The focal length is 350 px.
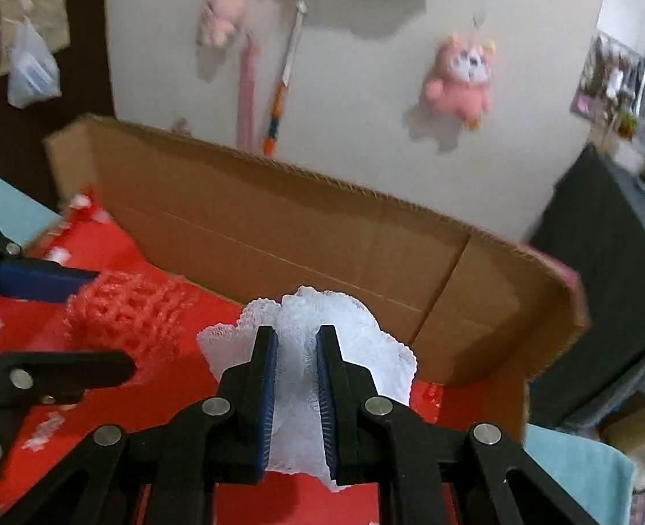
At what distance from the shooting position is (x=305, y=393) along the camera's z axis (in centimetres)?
11.0

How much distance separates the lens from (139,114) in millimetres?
1326

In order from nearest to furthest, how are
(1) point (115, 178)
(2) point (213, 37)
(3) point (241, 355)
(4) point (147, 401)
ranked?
(3) point (241, 355)
(4) point (147, 401)
(1) point (115, 178)
(2) point (213, 37)

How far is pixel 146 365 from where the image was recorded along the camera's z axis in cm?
13.2

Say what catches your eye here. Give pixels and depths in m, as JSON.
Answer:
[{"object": "white wall", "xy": [353, 70], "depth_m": 0.938}]

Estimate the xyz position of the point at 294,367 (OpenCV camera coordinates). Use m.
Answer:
(-0.009, 0.035, 0.115)

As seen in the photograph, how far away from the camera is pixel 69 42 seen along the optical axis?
920mm

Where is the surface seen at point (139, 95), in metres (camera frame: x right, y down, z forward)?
(-0.784, -0.723, 1.260)

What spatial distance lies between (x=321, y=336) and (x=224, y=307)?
0.581 ft

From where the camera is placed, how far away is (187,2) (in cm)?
92.5

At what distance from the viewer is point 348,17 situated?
0.832m

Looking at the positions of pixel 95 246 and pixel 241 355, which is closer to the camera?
pixel 241 355

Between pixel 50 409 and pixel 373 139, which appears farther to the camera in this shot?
pixel 373 139

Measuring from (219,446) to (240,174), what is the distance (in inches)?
6.28

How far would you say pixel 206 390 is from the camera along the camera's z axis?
223mm

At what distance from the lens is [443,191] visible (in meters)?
1.086

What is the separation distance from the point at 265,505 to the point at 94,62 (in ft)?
5.381

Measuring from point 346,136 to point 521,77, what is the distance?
0.586 meters
